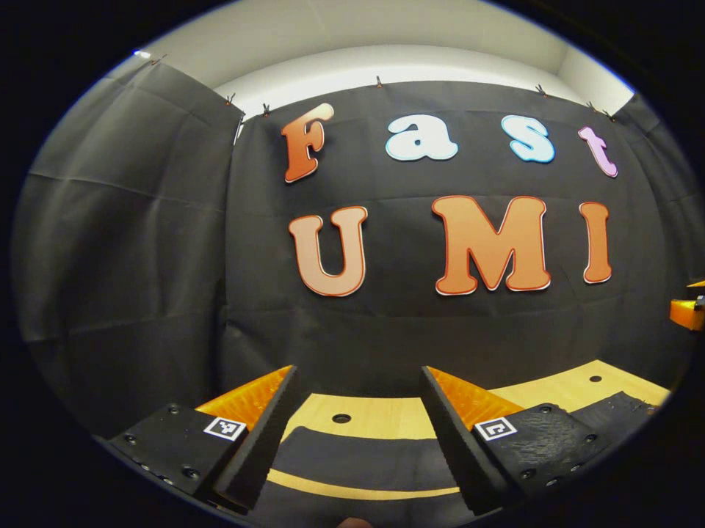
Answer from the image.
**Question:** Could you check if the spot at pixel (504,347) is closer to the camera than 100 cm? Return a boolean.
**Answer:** true

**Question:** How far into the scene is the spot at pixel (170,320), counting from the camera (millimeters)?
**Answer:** 601 mm

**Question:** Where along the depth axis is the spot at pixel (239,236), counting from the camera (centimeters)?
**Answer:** 90.1 cm

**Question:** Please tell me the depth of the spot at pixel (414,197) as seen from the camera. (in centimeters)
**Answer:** 70.6 cm

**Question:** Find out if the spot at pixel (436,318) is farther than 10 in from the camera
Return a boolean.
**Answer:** true

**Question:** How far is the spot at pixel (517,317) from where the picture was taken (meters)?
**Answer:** 0.586 m

